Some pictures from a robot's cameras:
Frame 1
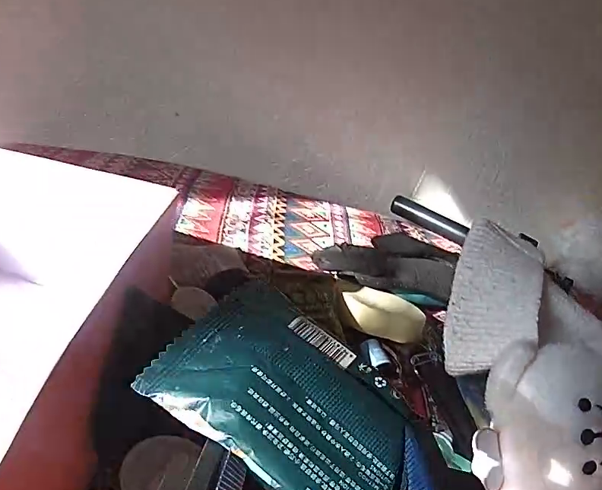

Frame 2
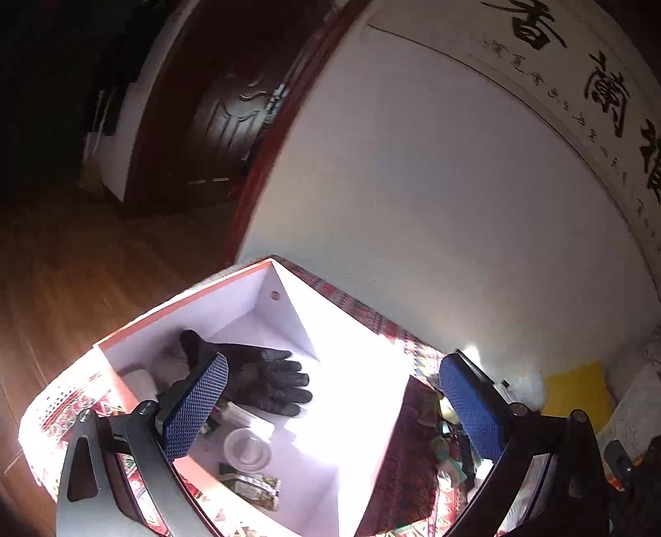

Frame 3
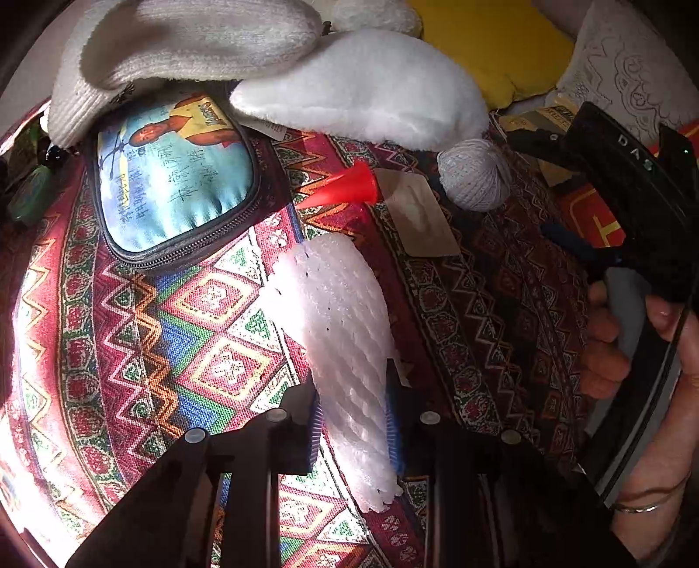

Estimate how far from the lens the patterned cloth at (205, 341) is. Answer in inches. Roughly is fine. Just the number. 5
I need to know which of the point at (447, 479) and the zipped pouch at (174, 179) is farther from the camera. zipped pouch at (174, 179)
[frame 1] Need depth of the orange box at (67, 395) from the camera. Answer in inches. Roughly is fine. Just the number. 8
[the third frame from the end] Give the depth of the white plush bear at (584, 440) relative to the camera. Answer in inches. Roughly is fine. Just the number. 10
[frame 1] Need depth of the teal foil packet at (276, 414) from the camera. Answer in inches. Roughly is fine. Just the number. 4
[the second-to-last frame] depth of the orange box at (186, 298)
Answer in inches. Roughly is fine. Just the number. 11
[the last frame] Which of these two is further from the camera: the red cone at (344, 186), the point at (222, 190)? red cone at (344, 186)
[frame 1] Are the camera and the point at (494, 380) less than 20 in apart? Yep
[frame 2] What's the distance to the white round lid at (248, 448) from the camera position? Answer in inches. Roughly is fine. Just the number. 10
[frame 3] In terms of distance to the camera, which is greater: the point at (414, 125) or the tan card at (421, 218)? tan card at (421, 218)
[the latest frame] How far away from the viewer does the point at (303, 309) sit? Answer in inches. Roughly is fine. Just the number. 4
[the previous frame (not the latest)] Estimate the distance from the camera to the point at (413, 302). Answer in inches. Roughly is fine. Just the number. 31
